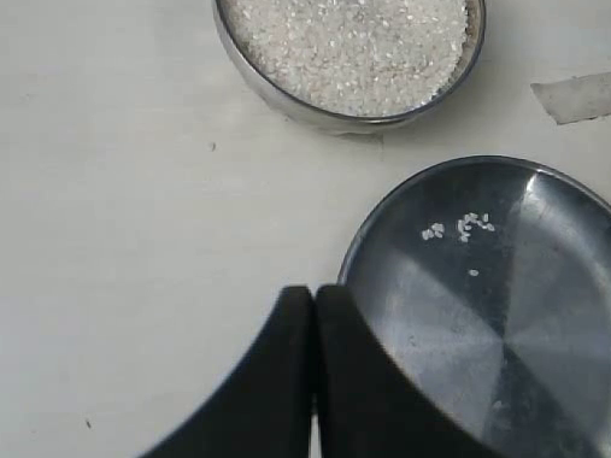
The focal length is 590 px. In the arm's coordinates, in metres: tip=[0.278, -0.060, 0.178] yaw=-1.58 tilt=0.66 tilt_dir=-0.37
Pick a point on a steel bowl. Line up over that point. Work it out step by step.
Steel bowl: pixel (347, 13)
Spot straight below the gripper: (211, 328)
Gap right in the picture ≈ 0.055 m
Gap up in the picture ≈ 0.151 m
Picture right, in the arm's axes = (cos(yaw), sin(yaw)) = (cos(-1.58), sin(-1.58)) = (-0.009, -1.000)
Picture up, in the arm's axes = (-sin(yaw), cos(yaw)) = (1.000, -0.009)
Move = gap right × picture right + gap up × picture up = 0.055 × (-0.009, -1.000) + 0.151 × (1.000, -0.009) = (0.151, -0.056) m
Target = tip + move = (0.278, -0.060) + (0.151, -0.056) = (0.429, -0.116) m
Length of the move = √(0.151² + (-0.056)²) = 0.161 m
Lined up already (within 0.02 m)? 0.161 ≥ 0.02, so no
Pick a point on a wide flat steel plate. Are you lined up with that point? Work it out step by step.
Wide flat steel plate: pixel (548, 309)
Spot straight below the gripper: (211, 328)
Gap right in the picture ≈ 0.186 m
Gap up in the picture ≈ 0.011 m
Picture right, in the arm's axes = (cos(yaw), sin(yaw)) = (cos(-1.58), sin(-1.58)) = (-0.009, -1.000)
Picture up, in the arm's axes = (-sin(yaw), cos(yaw)) = (1.000, -0.009)
Move = gap right × picture right + gap up × picture up = 0.186 × (-0.009, -1.000) + 0.011 × (1.000, -0.009) = (0.009, -0.186) m
Target = tip + move = (0.278, -0.060) + (0.009, -0.186) = (0.287, -0.246) m
Length of the move = √(0.009² + (-0.186)²) = 0.186 m
Lined up (within 0.02 m)? 0.186 ≥ 0.02, so no
